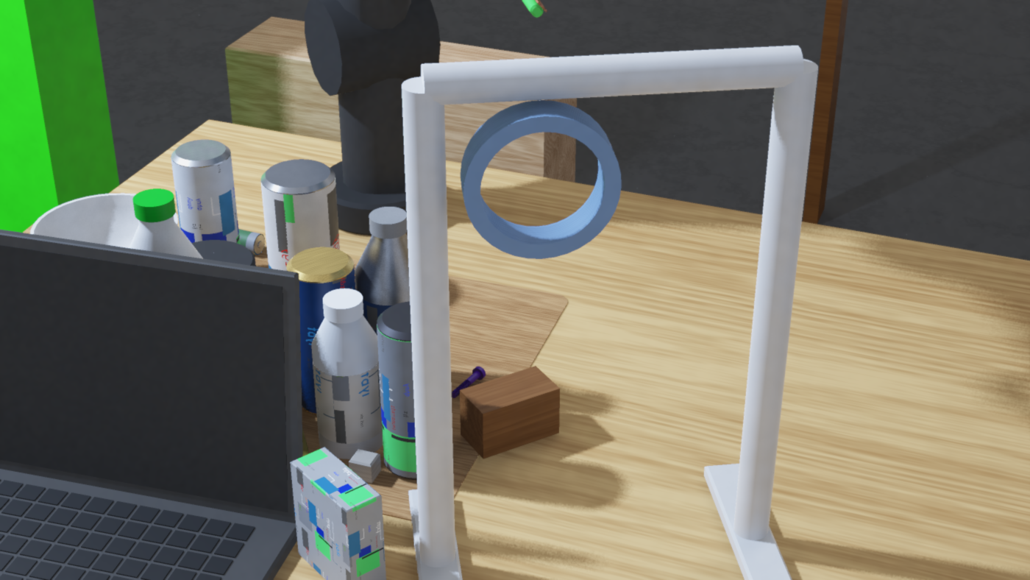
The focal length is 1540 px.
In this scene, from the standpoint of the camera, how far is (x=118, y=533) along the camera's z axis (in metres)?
1.115

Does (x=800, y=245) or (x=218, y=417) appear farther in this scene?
(x=800, y=245)

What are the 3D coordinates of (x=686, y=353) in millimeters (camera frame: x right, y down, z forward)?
(150, 56, 1346)

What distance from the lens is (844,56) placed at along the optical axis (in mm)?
4430

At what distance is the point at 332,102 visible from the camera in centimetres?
281.1

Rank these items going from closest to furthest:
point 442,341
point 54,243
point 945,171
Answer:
point 442,341 → point 54,243 → point 945,171

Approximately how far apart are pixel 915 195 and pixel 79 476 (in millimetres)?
2840

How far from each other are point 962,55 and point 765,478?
362.5cm

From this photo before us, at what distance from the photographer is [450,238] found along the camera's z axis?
1.527 meters

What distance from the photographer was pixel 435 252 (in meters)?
0.956

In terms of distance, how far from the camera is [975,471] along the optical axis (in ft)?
3.940

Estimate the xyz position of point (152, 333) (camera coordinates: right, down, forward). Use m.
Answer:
(-0.258, 0.031, 1.097)

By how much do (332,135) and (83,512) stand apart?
176.9 centimetres

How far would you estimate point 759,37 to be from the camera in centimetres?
455.5

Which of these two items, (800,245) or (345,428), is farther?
(800,245)

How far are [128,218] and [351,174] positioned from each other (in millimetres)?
220

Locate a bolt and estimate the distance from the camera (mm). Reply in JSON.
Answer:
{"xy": [475, 375], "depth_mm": 1300}

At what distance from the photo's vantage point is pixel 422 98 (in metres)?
0.902
